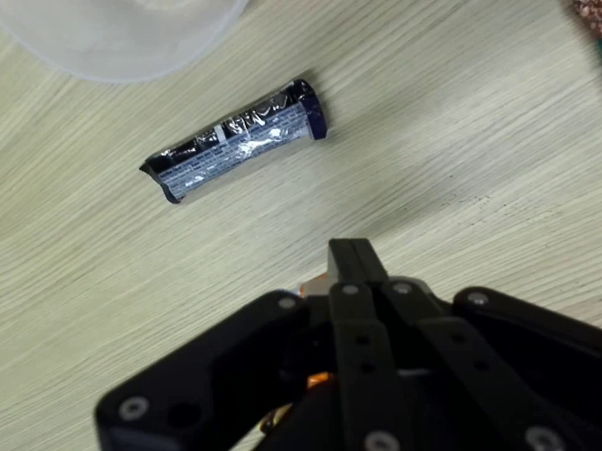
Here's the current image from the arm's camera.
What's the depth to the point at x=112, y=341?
47.2 cm
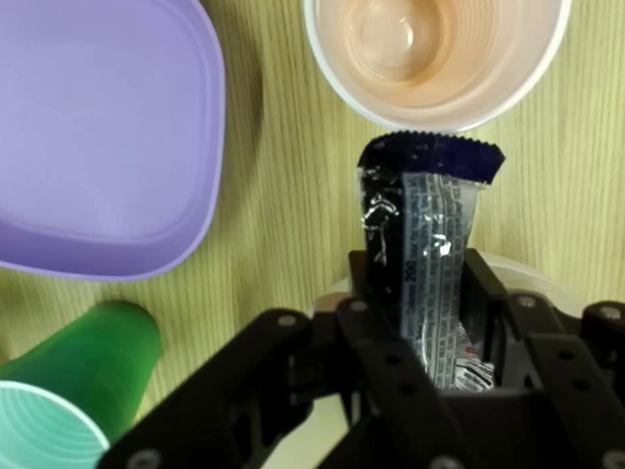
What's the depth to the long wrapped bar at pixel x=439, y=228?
14.9 cm
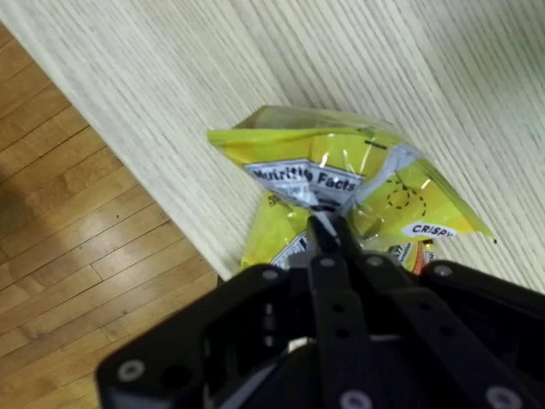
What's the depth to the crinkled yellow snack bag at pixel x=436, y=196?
16.8 cm
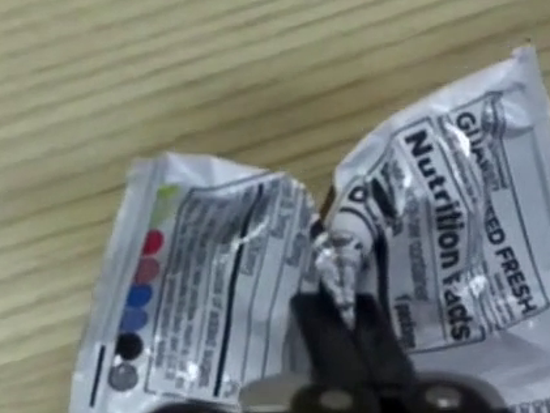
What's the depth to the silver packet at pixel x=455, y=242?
18.8 cm
